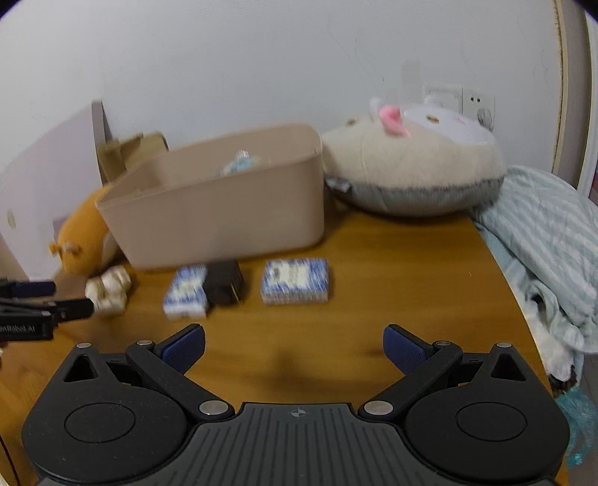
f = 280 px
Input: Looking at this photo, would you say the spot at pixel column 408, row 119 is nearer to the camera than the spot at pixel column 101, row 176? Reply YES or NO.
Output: YES.
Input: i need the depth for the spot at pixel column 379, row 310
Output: 25.5 centimetres.
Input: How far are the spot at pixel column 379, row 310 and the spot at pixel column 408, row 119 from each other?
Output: 23.9 centimetres.
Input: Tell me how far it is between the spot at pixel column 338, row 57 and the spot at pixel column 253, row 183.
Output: 39.4 centimetres.
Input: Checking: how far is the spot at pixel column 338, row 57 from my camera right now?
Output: 44.2 centimetres.
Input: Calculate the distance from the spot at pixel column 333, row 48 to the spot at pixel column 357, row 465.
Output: 60.6 centimetres.
